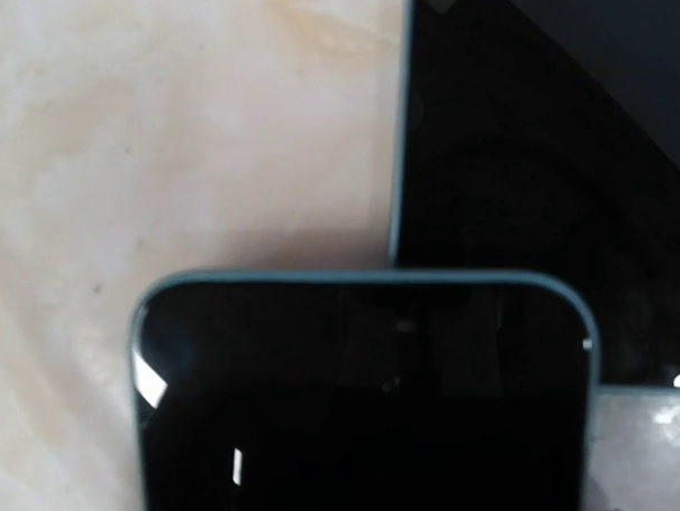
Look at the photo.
Question: In this picture, how far from the camera is the spot at 102,60 in millimeters? A rough figure will do. Say it as you would aloud.
Answer: one hundred four millimetres

Question: How far away does the spot at 390,224 sit from the point where this was shot in millimeters? A rough figure will do. Say it as you would aloud.
Answer: ninety-five millimetres

Question: distance the spot at 102,60 and the spot at 419,28
Use millimeters. A rough figure will do. Say it as you would aloud.
Answer: sixty-one millimetres

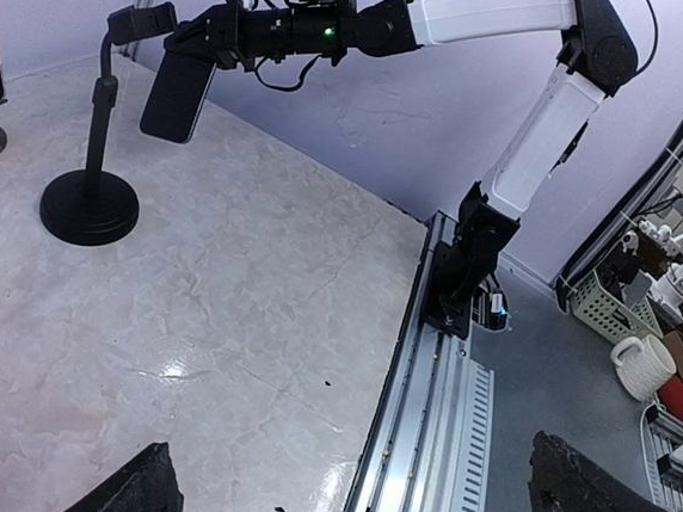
Question: In this picture, how far from the camera is the spot at 531,314 in millimeters? A rough figure will do. Say it as you would aloud.
Answer: six hundred forty-eight millimetres

Question: How far away does the spot at 428,244 sit from the point where this was shot in millimeters? A rough figure will do. Say it as you would aloud.
Answer: six hundred seventy-one millimetres

Question: distance the spot at 50,171 and the spot at 153,319
Use millimeters. A rough figure will do. Say it as you would aloud.
Answer: two hundred forty-one millimetres

